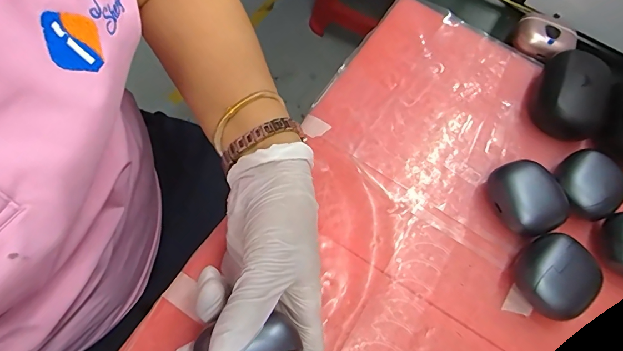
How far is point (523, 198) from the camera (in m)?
0.286
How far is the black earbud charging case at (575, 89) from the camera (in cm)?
34.5
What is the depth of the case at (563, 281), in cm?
27.4
